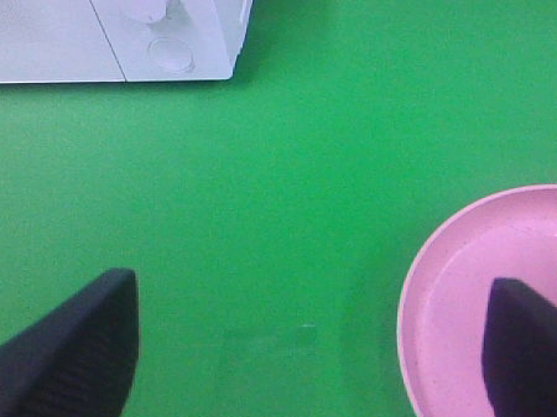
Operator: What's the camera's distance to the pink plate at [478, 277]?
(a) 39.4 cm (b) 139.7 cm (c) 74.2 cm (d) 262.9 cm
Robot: a
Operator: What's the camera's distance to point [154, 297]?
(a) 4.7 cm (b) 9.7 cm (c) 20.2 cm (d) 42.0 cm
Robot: d
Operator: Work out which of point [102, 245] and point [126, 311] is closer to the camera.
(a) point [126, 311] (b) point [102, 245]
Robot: a
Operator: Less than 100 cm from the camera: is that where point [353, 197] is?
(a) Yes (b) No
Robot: a
